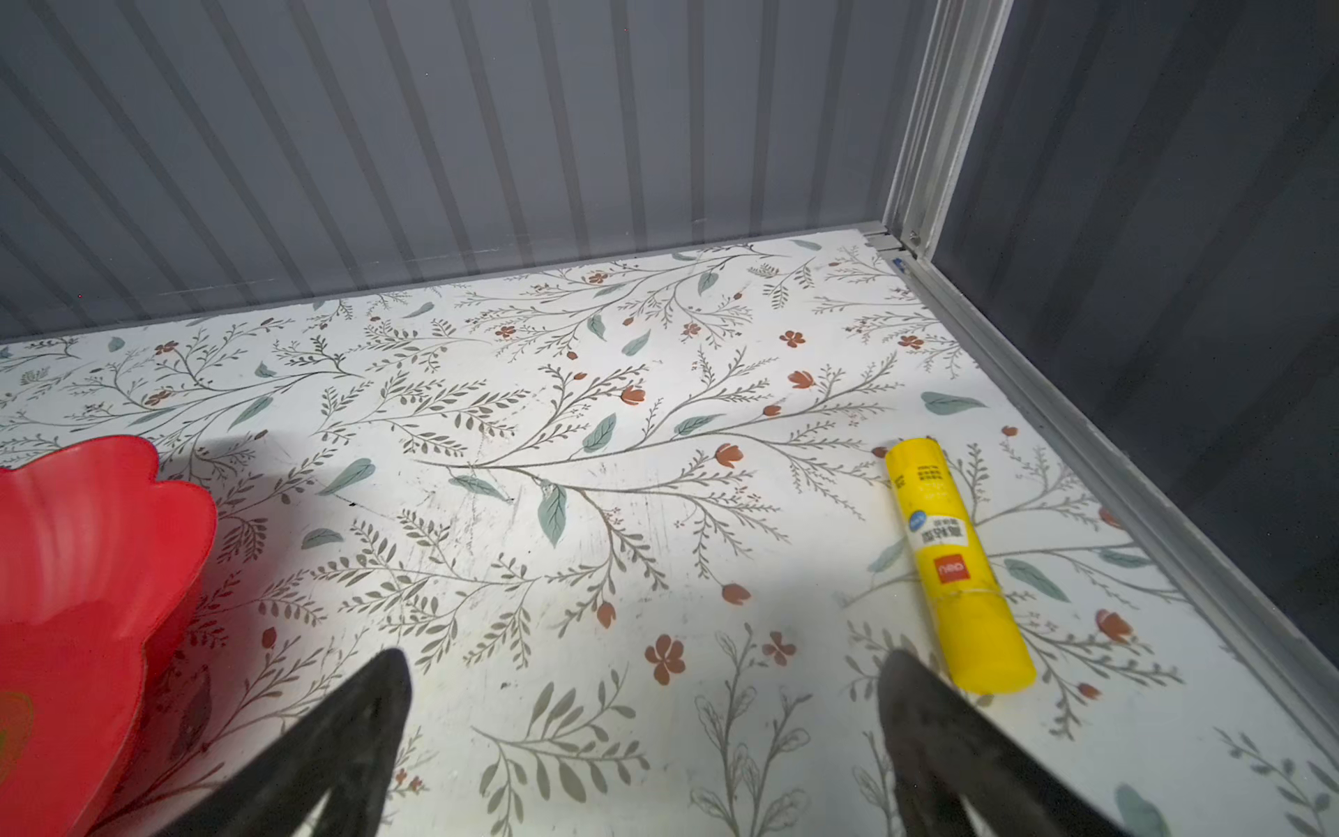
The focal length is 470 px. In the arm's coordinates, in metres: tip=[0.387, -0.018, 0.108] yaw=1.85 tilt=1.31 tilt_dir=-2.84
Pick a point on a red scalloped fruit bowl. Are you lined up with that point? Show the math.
Red scalloped fruit bowl: pixel (109, 536)
Going straight down, the gripper lands at: (664, 798)
Gap right in the picture ≈ -0.272 m
Gap up in the picture ≈ 0.099 m
Picture right, in the arm's axes = (cos(yaw), sin(yaw)) = (cos(1.85), sin(1.85)) = (-0.276, 0.961)
Picture up, in the arm's axes = (-sin(yaw), cos(yaw)) = (-0.961, -0.276)
Move = gap right * picture right + gap up * picture up = -0.272 * (-0.276, 0.961) + 0.099 * (-0.961, -0.276) = (-0.020, -0.289) m
Goal = tip + move = (0.387, -0.018) + (-0.020, -0.289) = (0.367, -0.307) m
Distance to move = sqrt((-0.020)^2 + (-0.289)^2) = 0.290 m
Lined up (within 0.02 m)? 0.290 >= 0.02, so no
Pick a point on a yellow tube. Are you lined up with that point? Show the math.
Yellow tube: pixel (983, 643)
Going straight down, the gripper lands at: (664, 798)
Gap right in the picture ≈ 0.113 m
Gap up in the picture ≈ 0.033 m
Picture right, in the arm's axes = (cos(yaw), sin(yaw)) = (cos(1.85), sin(1.85)) = (-0.276, 0.961)
Picture up, in the arm's axes = (-sin(yaw), cos(yaw)) = (-0.961, -0.276)
Move = gap right * picture right + gap up * picture up = 0.113 * (-0.276, 0.961) + 0.033 * (-0.961, -0.276) = (-0.063, 0.099) m
Goal = tip + move = (0.387, -0.018) + (-0.063, 0.099) = (0.324, 0.081) m
Distance to move = sqrt((-0.063)^2 + 0.099^2) = 0.117 m
Lined up (within 0.02 m)? 0.117 >= 0.02, so no
